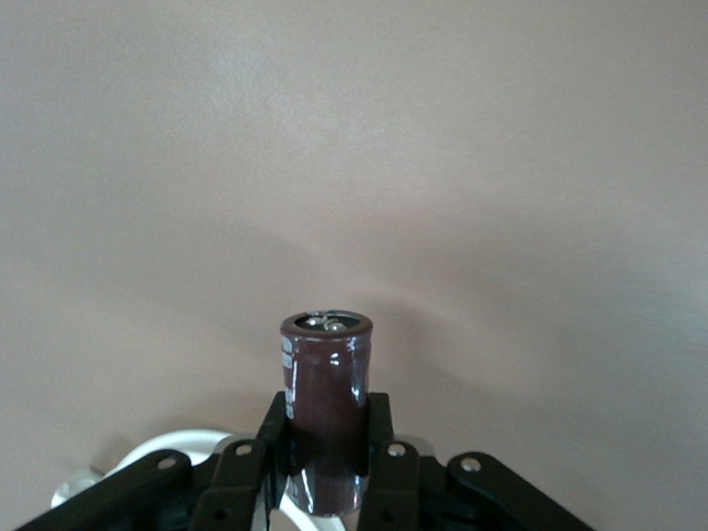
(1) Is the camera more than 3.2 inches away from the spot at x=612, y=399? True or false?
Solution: true
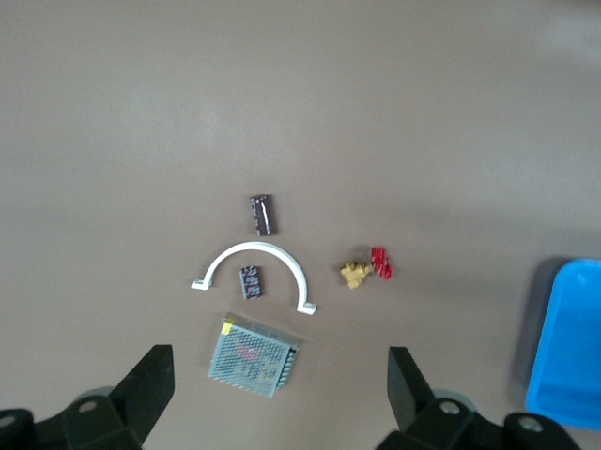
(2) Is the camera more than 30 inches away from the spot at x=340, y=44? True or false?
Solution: false
